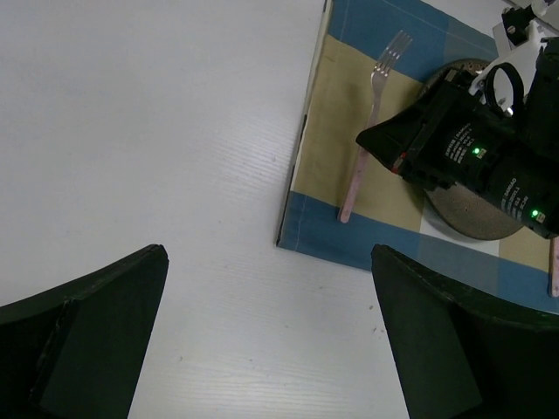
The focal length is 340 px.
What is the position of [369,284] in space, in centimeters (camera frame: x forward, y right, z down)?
(40.3, 10.4, 8.2)

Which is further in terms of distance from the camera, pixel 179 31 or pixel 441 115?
pixel 179 31

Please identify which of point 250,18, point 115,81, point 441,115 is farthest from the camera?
point 250,18

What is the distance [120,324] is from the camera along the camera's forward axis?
4.25 inches

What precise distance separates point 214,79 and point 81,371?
327 mm

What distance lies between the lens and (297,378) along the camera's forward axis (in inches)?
14.50

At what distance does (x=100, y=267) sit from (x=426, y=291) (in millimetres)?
305

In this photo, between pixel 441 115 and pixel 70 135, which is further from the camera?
pixel 70 135

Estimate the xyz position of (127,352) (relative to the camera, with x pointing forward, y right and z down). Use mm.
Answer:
(112, -51, 46)

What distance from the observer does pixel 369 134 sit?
358 mm

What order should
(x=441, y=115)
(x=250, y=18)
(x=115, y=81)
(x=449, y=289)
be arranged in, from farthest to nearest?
(x=250, y=18) → (x=115, y=81) → (x=441, y=115) → (x=449, y=289)

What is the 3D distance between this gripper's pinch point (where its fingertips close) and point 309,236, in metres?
0.23

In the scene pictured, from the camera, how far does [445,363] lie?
0.274ft

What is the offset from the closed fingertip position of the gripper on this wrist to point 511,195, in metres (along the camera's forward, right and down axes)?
(0.084, 0.164, -0.029)

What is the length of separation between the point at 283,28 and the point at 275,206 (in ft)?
0.67

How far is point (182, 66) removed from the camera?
34.9 centimetres

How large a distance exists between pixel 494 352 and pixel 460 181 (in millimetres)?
240

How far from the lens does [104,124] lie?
1.058ft

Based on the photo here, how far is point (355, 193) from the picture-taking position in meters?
0.40

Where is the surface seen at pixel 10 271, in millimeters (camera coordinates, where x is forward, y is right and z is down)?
(293, -235, 49)

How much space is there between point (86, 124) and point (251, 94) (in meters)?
0.17

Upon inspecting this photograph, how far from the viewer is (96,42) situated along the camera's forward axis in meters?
0.32

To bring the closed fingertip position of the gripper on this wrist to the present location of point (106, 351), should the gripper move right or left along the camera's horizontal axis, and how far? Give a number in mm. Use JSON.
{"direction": "left", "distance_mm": 46}

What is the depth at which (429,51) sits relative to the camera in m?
0.45

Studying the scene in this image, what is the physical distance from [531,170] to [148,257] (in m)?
0.24

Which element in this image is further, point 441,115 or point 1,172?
point 1,172

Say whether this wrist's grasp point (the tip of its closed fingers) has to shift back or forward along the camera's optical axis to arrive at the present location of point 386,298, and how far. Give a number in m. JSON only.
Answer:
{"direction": "back", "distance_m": 0.019}
